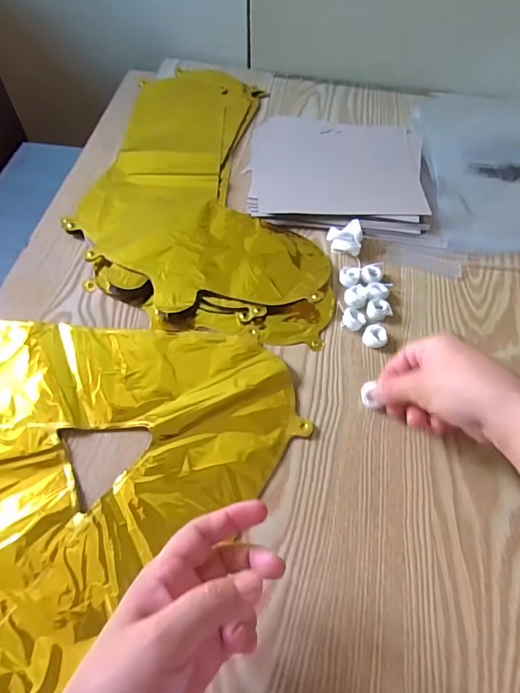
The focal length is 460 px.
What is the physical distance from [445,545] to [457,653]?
0.066 meters

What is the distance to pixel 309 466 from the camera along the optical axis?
369 millimetres

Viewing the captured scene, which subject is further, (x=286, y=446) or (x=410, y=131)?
(x=410, y=131)

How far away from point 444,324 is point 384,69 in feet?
1.559

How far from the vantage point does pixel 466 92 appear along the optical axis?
0.688 m

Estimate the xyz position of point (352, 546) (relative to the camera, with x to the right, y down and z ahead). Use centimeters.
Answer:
(6.7, 14.6, 33.6)

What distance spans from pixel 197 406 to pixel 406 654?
0.229 meters

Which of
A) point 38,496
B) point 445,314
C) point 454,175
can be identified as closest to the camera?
point 38,496

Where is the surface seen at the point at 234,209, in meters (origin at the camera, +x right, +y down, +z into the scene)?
(-0.029, -0.160, 0.539)

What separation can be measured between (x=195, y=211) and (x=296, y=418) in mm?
270

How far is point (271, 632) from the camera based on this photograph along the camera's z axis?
305 mm

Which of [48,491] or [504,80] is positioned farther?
[504,80]

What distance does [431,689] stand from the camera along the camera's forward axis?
0.290 meters

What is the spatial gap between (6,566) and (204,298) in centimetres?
27.1

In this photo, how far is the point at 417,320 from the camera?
45.4cm

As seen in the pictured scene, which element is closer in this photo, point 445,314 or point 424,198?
point 445,314

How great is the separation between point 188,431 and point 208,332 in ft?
0.334

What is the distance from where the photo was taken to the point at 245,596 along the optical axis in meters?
0.227

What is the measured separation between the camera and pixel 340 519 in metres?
0.347

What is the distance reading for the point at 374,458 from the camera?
1.227 feet

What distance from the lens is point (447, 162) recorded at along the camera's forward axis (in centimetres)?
58.3

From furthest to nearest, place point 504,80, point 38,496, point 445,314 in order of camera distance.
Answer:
point 504,80 → point 445,314 → point 38,496

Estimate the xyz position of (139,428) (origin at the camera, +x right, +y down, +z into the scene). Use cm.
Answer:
(-9.9, 6.8, 38.1)
